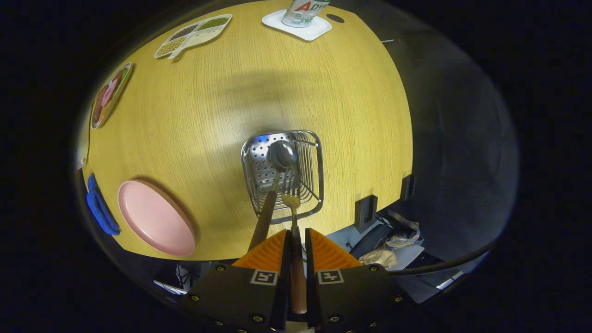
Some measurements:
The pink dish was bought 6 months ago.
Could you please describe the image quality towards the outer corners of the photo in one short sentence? The corners are black because the wide, fisheye-style view does not fill the frame.
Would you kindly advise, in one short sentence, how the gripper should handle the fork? Please hold it firmly by its handle and keep the prongs from catching on anything nearby.
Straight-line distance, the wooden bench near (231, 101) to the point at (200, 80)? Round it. 0.08 metres
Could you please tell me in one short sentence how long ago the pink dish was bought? The pink dish was bought 6 months ago.
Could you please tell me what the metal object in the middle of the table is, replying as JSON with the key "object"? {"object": "wire basket"}
